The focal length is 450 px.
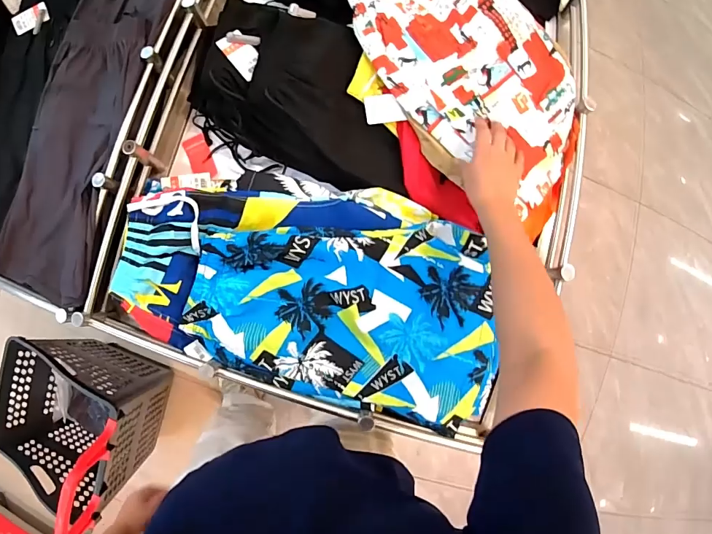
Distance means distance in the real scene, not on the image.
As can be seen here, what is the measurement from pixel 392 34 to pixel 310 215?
33.1 cm

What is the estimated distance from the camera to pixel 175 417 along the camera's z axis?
1.326m

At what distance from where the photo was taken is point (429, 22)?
643 millimetres

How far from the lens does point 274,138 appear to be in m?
0.699

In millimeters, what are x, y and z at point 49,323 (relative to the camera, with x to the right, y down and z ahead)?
(-1171, 226, 1436)

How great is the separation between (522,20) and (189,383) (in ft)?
4.379

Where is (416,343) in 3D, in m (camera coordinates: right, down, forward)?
(0.091, 0.112, 0.661)

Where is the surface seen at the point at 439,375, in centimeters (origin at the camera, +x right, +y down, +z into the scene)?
(12.9, 16.2, 65.8)

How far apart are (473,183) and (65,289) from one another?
65.8 centimetres

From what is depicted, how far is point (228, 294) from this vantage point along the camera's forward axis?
649 millimetres

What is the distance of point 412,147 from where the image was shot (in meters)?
0.706

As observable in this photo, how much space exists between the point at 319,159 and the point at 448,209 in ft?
0.736

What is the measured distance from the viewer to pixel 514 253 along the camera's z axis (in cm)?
49.4

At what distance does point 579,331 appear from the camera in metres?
1.484

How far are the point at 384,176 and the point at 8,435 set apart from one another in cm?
122.3

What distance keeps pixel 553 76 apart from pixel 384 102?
0.990 feet

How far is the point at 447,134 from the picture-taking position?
671 millimetres

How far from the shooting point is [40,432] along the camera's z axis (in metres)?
1.054
